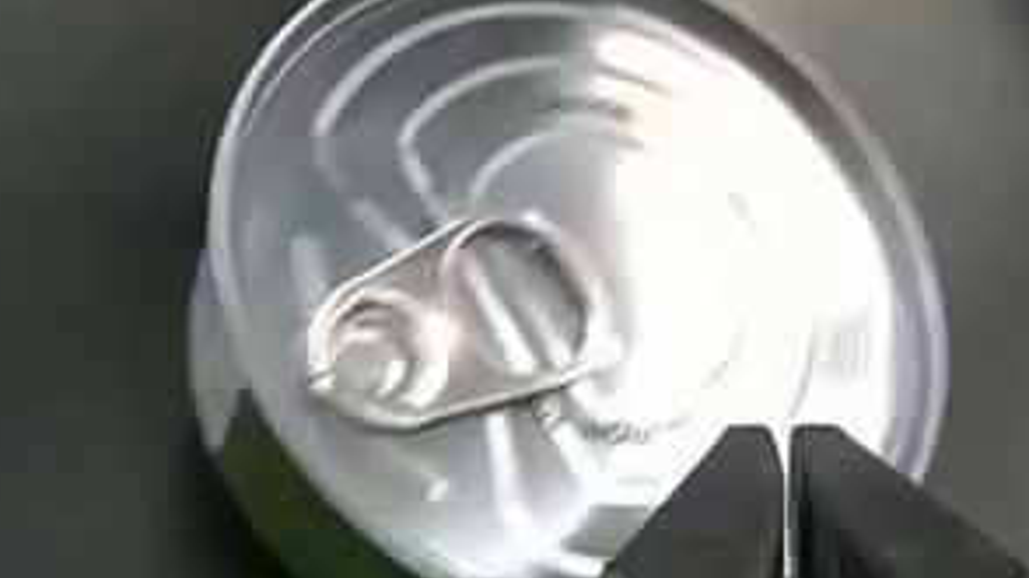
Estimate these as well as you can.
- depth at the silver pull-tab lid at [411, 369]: 11 centimetres
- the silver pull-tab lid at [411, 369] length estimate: 3 centimetres
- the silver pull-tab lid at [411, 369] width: 2 centimetres
